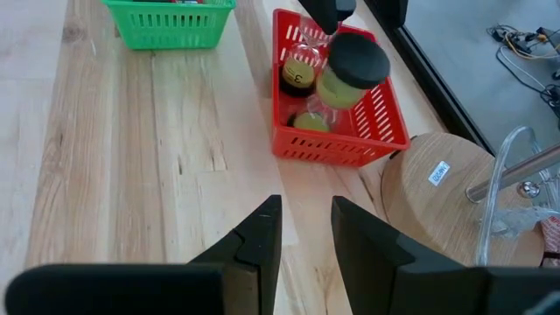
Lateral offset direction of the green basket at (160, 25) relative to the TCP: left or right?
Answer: left
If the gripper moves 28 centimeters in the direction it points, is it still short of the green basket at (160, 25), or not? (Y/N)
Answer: N
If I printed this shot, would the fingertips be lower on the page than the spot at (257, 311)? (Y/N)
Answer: N
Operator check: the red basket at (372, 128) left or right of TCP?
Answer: right
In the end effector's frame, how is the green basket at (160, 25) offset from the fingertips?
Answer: left by 12.1 centimeters, then up by 7.9 centimeters, then forward by 18.9 centimeters
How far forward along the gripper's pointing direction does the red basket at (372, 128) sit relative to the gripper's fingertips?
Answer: ~16.9 centimeters
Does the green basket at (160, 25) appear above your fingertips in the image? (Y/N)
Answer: Y
